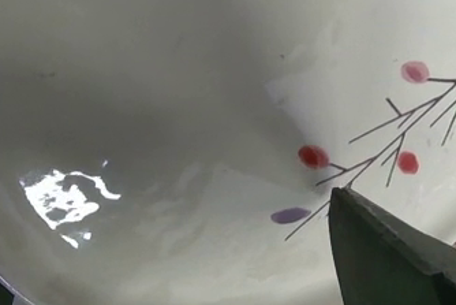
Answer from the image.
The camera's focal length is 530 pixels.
From the fingertips, the distance to the plate at (174, 49) comes to 4.9 centimetres.
